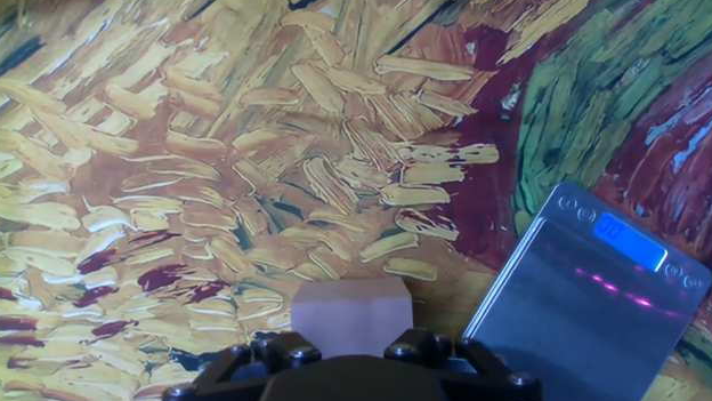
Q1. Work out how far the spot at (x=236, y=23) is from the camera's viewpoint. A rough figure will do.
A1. 0.31 m.

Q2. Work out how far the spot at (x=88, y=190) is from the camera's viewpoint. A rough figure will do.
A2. 0.31 m.

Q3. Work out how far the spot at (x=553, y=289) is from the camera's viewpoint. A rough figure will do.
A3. 0.30 m.

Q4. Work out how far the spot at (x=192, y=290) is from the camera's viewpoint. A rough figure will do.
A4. 0.31 m.

